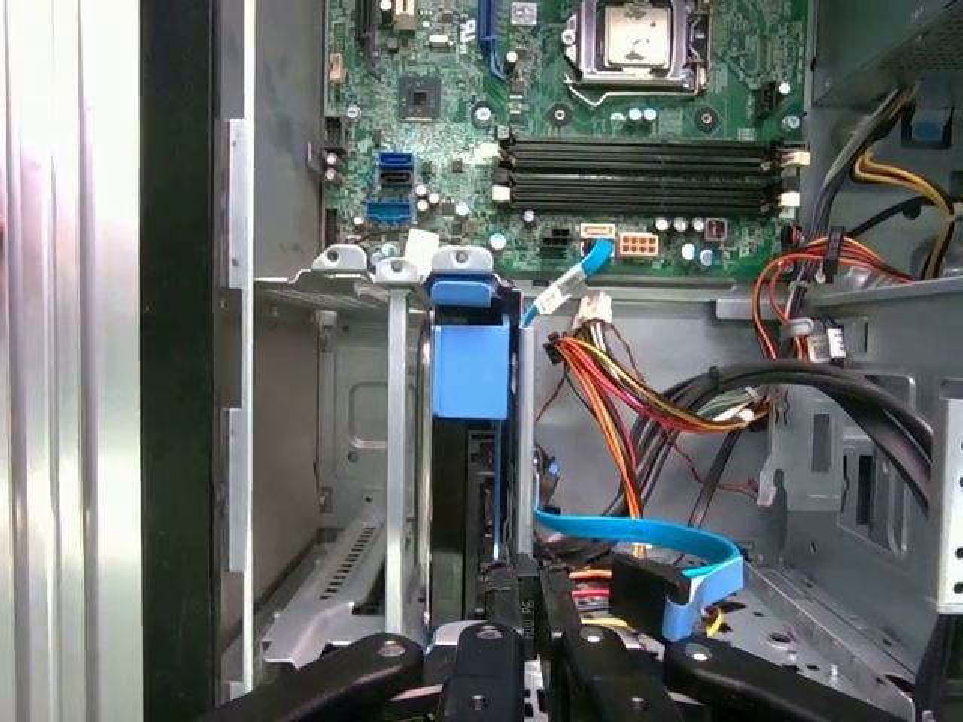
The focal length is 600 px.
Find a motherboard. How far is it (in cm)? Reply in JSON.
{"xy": [522, 128], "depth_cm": 30.9}
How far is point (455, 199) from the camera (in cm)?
31.1
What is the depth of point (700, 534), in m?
0.187
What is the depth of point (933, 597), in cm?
17.0
